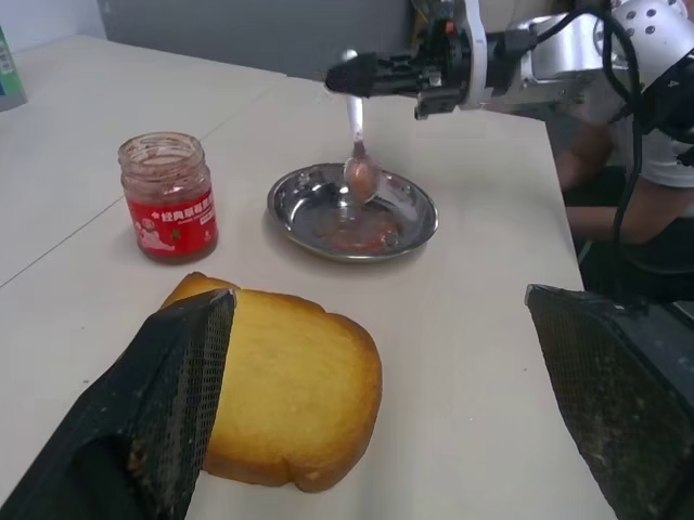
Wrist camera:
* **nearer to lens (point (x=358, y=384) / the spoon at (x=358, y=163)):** point (x=358, y=384)
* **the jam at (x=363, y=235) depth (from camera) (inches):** 14.0
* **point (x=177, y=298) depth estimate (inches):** 10.3
